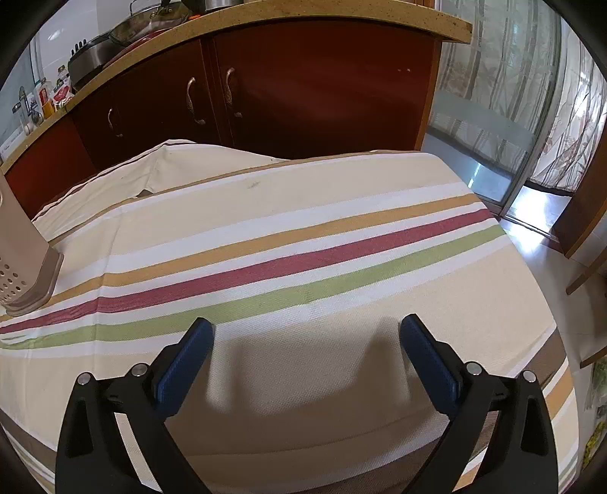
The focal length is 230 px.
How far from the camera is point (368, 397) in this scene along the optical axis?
91 mm

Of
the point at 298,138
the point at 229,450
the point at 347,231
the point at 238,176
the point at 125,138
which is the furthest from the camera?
the point at 125,138

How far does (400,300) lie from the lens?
0.118 metres

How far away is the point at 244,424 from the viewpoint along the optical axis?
0.275 ft

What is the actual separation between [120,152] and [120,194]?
0.516m

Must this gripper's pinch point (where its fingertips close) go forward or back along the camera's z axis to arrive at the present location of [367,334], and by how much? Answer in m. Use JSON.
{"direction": "back", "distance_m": 0.021}

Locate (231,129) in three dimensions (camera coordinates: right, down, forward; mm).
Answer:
(-144, -250, 393)

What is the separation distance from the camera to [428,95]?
0.253 meters

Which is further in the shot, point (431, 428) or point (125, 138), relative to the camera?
point (125, 138)

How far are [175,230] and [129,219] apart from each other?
2.35 inches

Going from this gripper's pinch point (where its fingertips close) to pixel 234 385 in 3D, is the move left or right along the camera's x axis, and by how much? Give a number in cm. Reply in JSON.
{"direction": "left", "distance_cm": 3.4}

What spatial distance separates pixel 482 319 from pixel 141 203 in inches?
10.88

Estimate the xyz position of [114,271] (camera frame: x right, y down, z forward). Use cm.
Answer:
(-14.1, 1.1, 13.0)

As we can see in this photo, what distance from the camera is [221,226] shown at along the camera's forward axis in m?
0.152

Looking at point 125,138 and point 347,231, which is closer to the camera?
point 347,231

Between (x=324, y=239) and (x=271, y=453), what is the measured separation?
0.123m

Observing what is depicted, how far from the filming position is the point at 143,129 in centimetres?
41.9

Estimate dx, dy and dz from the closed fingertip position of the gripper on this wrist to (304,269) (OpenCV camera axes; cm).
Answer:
(-0.1, -2.9, 0.2)

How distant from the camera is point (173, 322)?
0.111 meters

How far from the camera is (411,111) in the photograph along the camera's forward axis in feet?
0.931

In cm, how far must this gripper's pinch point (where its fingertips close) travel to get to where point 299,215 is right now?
7.0

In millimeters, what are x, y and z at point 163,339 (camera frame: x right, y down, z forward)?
(-78, 45, 105)

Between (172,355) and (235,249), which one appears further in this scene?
(235,249)

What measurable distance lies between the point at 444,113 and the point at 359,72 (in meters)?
0.922

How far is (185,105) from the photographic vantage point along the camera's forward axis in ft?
1.159

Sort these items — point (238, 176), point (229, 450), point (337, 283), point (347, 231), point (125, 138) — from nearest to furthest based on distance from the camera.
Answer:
1. point (229, 450)
2. point (337, 283)
3. point (347, 231)
4. point (238, 176)
5. point (125, 138)

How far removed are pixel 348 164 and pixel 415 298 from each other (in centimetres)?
12.9
